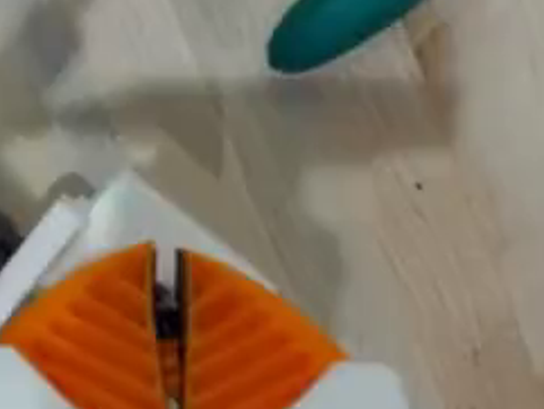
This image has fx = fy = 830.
1. Given the spot at pixel (x=317, y=23) and the spot at pixel (x=156, y=229), return the one farther from the camera.
The spot at pixel (x=317, y=23)
2. Q: distance between the spot at pixel (x=387, y=96) and the spot at pixel (x=529, y=331) in millimetres?
131 mm
3. Give me the range from the camera to the spot at pixel (x=434, y=1). I need it in millimetres.
386 mm
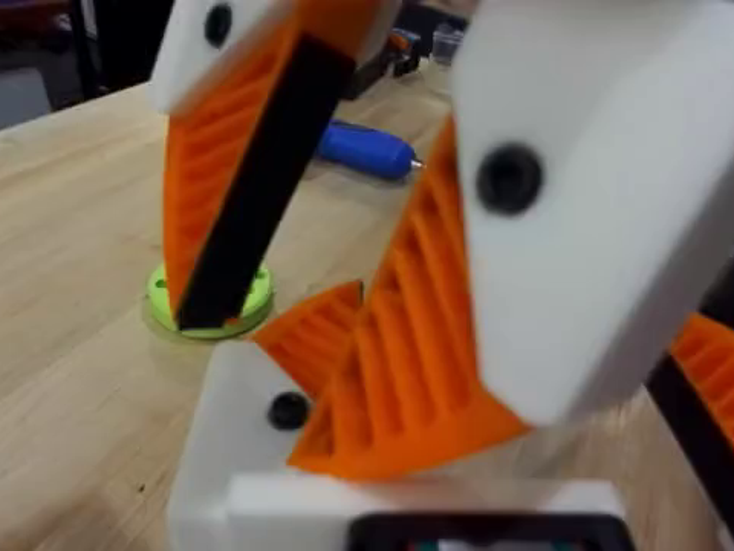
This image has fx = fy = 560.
4. Given the spot at pixel (x=311, y=244) and the spot at pixel (x=178, y=513), return the one farther from the camera.
The spot at pixel (x=311, y=244)
5. Q: distance between the spot at pixel (x=127, y=314) and the spot at pixel (x=178, y=513) in millimetres?
340 mm
6. Give me the range from the camera to the spot at pixel (x=103, y=426). I need it in millimetres.
324 mm
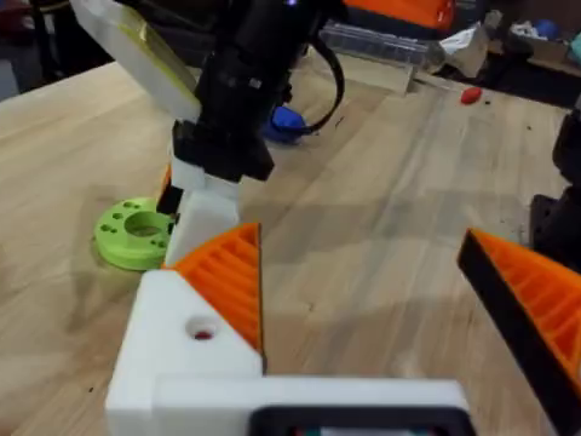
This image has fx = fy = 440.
7. Given the spot at pixel (x=421, y=200) and the spot at pixel (x=375, y=247), return the one farther from the camera.
The spot at pixel (x=421, y=200)
8. Q: distance between the spot at pixel (x=279, y=237) and the spot at pixel (x=309, y=154) in millimetres?
187 mm
9. Give me the range from the camera to the spot at pixel (x=372, y=228). I need it in millimetres.
486 mm
